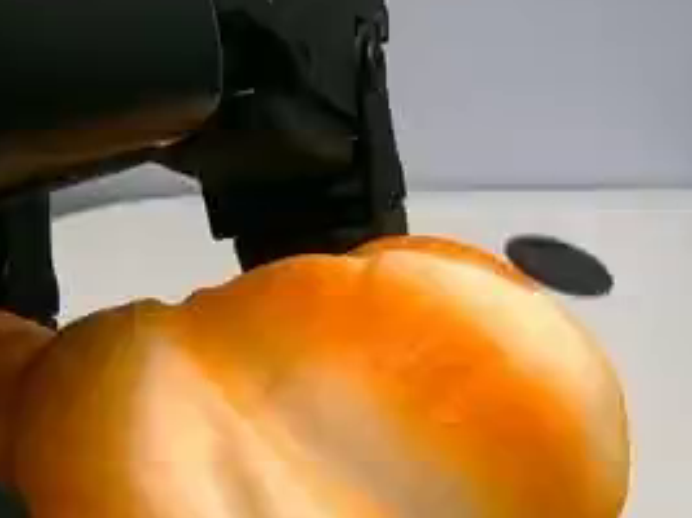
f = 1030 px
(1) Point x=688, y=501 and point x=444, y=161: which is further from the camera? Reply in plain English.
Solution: Farther: point x=444, y=161
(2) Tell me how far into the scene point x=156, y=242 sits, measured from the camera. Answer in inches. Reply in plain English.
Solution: It's roughly 17.6 in from the lens.
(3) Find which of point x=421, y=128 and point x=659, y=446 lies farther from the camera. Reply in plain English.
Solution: Point x=421, y=128.
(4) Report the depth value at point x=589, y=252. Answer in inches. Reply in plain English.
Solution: Roughly 21.2 in from the viewpoint.
